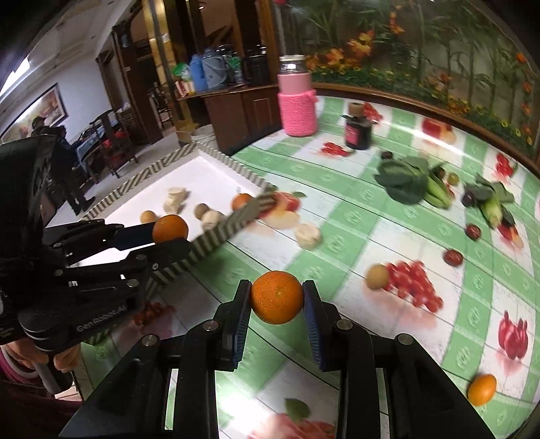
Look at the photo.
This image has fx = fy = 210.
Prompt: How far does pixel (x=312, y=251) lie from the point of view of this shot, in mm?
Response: About 225mm

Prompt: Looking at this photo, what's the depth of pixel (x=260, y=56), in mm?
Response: About 978mm

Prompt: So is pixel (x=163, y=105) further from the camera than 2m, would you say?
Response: Yes

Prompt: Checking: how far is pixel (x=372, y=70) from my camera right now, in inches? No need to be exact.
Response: About 32in

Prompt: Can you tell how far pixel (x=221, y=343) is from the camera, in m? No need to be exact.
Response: About 0.07m

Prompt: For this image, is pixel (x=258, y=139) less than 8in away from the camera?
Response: No

